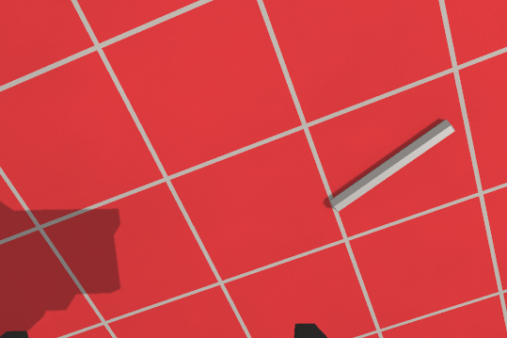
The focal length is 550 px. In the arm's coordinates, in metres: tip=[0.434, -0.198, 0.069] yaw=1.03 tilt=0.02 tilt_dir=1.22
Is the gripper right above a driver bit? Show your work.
Driver bit: at (392, 165)
Spot straight below the gripper: (172, 157)
Offset right in the image ≈ 0.068 m
Offset up in the image ≈ -0.002 m
Image right, in the arm's axes = (cos(yaw), sin(yaw)) = (cos(1.03), sin(1.03)) = (0.515, 0.857)
Image up, in the arm's axes = (-sin(yaw), cos(yaw)) = (-0.857, 0.515)
Move = offset right * image right + offset up * image up = 0.068 * (0.515, 0.857) + (-0.002) * (-0.857, 0.515) = (0.037, 0.057) m
Target = tip + move = (0.434, -0.198) + (0.037, 0.057) = (0.471, -0.141) m
Distance to move = sqrt(0.037^2 + 0.057^2) = 0.068 m
Lined up (within 0.02 m)? 0.068 >= 0.02, so no
